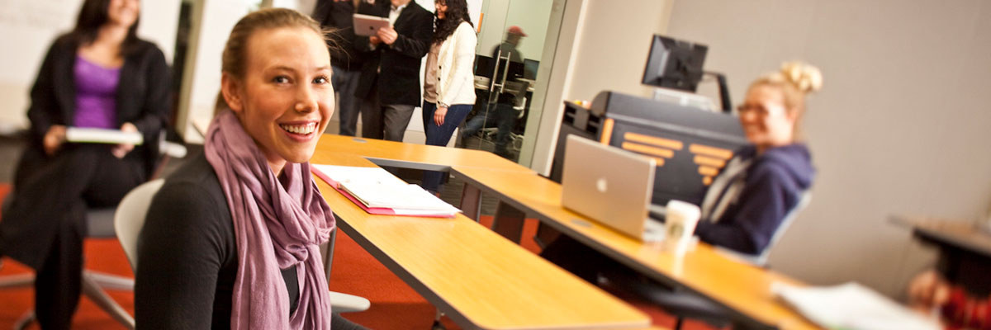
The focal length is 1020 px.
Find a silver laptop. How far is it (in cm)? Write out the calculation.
Location: (609, 186)
Edges: (565, 147), (662, 234)
Span in the image = sqrt((662 - 565)^2 + (234 - 147)^2) = 130 px
Real span: about 38.0 cm
Depth = focal length * real span / span in the image = 1020 * 38.0 / 130 = 298.2 cm
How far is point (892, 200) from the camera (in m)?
2.374
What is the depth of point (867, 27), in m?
2.470
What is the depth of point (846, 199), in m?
2.455
